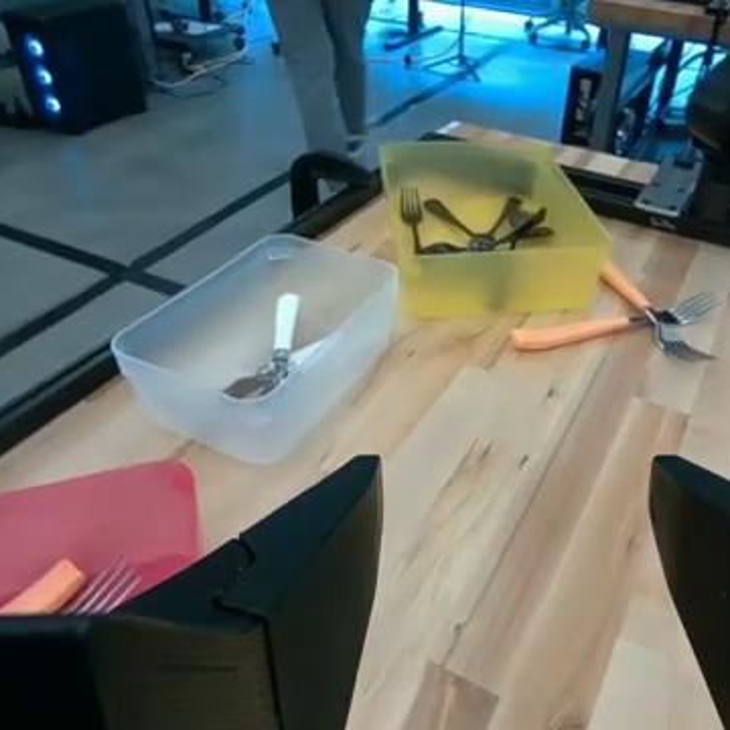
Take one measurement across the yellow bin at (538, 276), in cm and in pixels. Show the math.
Actual size ≈ 20.8 cm
Edge pixels: (391, 231), (597, 221)
Apparent size = √((597 − 391)² + (231 − 221)²) = 206 px
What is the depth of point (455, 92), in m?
3.504
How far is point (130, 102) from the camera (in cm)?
309.8
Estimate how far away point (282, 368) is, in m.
0.502
